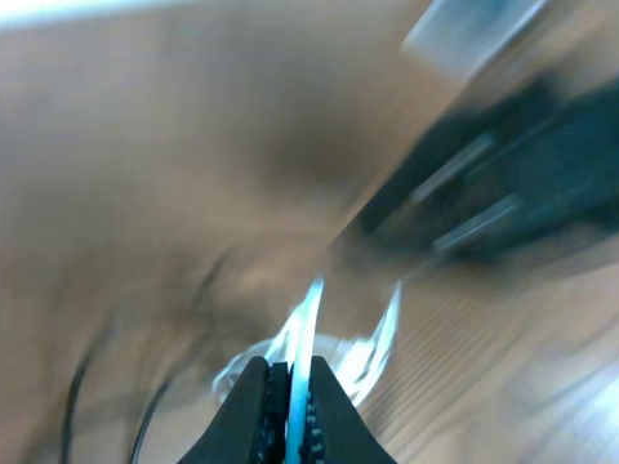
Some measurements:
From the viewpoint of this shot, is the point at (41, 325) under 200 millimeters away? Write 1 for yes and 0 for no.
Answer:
0
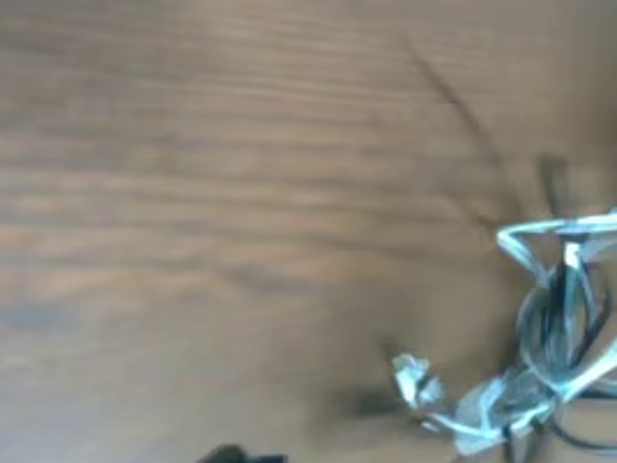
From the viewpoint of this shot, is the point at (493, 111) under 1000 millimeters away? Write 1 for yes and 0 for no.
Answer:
1
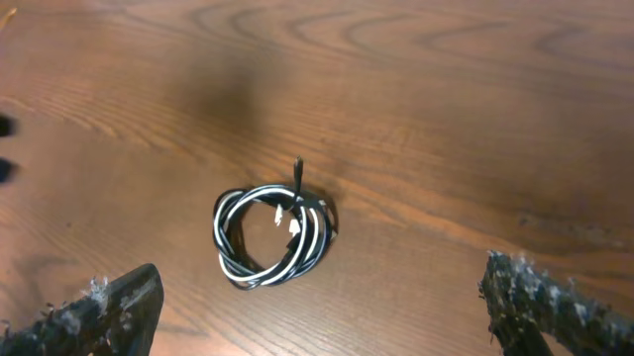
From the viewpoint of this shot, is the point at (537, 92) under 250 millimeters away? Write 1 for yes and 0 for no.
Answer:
0
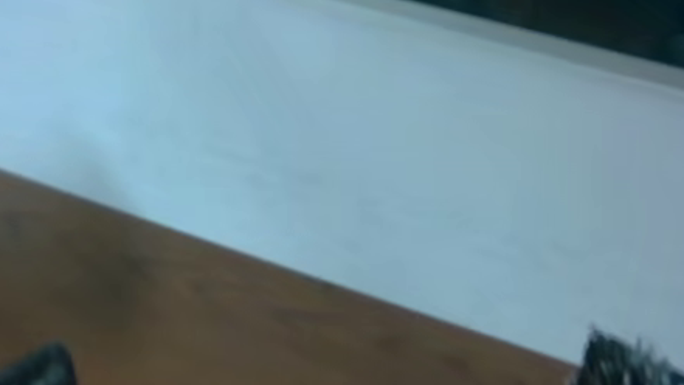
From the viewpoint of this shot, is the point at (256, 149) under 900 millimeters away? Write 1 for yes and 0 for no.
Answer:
1
